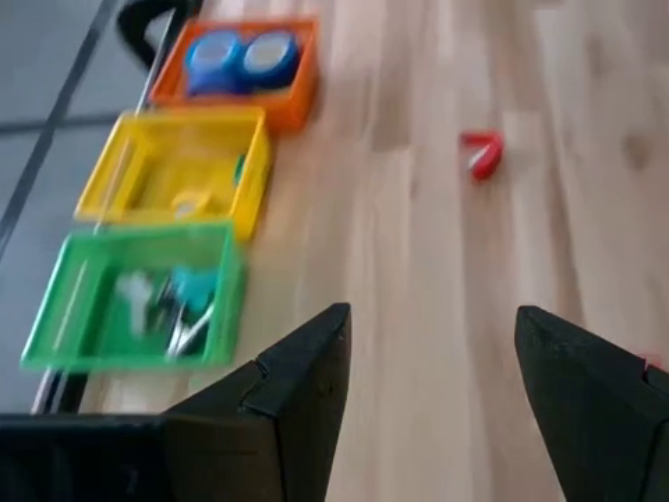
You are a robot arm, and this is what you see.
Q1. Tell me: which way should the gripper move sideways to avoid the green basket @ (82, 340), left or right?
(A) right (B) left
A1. A

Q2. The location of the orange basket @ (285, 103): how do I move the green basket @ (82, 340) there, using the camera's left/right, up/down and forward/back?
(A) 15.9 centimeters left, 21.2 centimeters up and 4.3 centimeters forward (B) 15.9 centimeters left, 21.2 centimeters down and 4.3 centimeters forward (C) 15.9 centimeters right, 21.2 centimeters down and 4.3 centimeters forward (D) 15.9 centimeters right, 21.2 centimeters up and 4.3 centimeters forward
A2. D

